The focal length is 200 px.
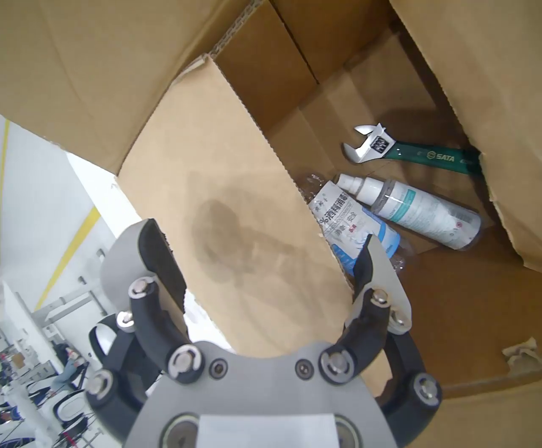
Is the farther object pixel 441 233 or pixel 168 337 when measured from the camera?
pixel 441 233

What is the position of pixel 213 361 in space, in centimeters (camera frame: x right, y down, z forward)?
(-1.5, 4.1, 6.1)

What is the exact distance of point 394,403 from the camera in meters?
0.060

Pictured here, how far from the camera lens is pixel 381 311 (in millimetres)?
75

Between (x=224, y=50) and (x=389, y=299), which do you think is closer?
(x=389, y=299)

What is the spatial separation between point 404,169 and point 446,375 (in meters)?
0.187

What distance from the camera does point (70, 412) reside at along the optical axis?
3.786ft

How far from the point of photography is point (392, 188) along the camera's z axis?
192 millimetres

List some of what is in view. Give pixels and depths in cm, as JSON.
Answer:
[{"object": "white spray bottle", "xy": [418, 212], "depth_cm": 18.6}, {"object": "blue-and-white label", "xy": [356, 229], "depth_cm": 19.6}, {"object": "green-handled adjustable wrench", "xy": [402, 152], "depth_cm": 20.6}]

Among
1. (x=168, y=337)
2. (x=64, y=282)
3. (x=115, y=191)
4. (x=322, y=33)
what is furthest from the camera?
(x=64, y=282)

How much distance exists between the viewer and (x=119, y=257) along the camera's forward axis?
0.087 metres

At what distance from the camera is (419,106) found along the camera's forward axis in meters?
0.190

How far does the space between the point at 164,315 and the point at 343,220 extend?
0.174m

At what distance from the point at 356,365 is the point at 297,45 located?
7.62 inches

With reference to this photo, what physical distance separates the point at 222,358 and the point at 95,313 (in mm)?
2808

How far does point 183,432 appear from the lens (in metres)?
0.049

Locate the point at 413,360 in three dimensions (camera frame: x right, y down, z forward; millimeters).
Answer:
(54, 48, 69)

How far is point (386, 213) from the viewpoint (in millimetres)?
197
